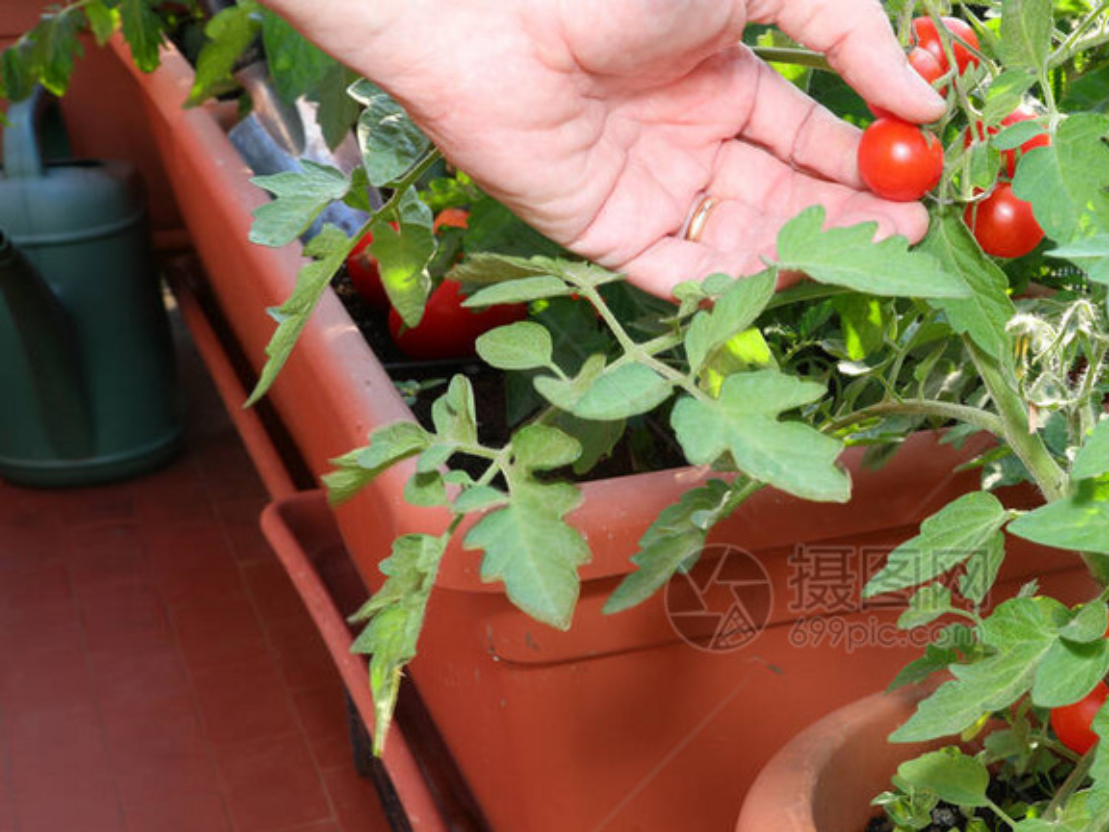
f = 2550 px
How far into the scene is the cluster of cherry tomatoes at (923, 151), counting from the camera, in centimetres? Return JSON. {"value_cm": 75}
